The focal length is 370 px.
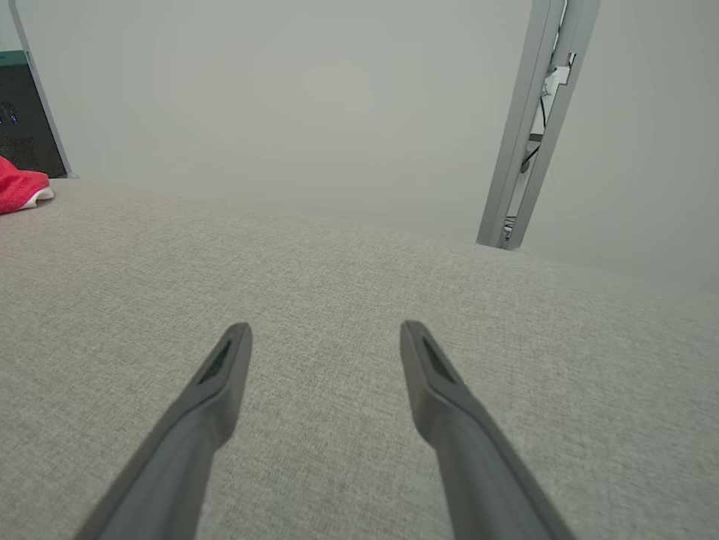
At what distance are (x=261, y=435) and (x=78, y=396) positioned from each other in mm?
88

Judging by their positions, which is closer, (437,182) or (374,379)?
(374,379)

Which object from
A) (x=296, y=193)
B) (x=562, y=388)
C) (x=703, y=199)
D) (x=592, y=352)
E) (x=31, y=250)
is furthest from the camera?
(x=296, y=193)

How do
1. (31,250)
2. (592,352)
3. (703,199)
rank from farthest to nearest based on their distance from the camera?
(703,199) → (31,250) → (592,352)

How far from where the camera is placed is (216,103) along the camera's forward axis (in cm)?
66.5

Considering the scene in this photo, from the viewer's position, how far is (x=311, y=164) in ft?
2.160

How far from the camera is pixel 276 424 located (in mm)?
141

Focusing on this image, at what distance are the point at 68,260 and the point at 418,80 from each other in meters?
0.495

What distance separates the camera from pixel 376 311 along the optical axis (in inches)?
8.32

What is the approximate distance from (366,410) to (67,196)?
43.6 cm

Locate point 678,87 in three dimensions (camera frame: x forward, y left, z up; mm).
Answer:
(469, -372, 213)

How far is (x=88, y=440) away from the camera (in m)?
0.128

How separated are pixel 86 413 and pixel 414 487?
135mm

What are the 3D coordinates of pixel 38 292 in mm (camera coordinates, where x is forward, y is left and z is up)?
(214, 208, -13)

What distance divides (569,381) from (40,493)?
8.72 inches

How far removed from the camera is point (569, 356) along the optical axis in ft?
0.632

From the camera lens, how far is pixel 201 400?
0.237ft

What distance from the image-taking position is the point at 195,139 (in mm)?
713

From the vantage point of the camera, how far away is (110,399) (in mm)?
145

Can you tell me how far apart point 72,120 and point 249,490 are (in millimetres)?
1016

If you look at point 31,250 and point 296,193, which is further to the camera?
point 296,193

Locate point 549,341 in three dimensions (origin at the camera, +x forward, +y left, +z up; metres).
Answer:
(0.202, -0.099, -0.038)

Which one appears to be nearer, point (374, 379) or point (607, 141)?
point (374, 379)
